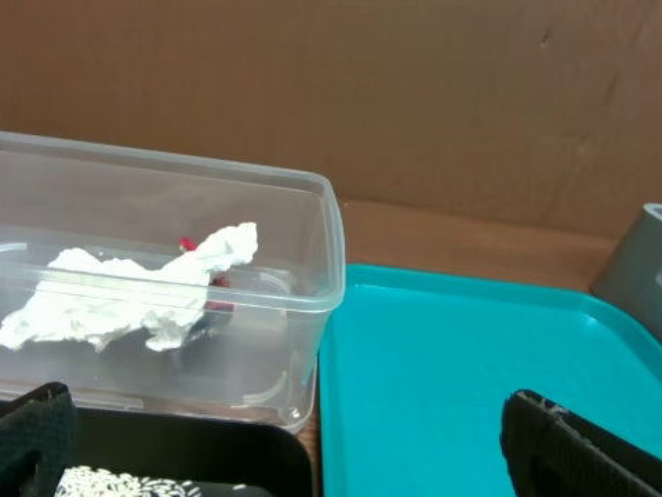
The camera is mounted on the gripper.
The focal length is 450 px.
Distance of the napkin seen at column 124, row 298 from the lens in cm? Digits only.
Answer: 22.4
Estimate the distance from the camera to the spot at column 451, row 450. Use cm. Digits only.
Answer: 29.2
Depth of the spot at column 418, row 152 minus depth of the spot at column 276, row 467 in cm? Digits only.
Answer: 36.4
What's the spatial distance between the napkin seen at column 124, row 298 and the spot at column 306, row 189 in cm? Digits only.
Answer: 19.0
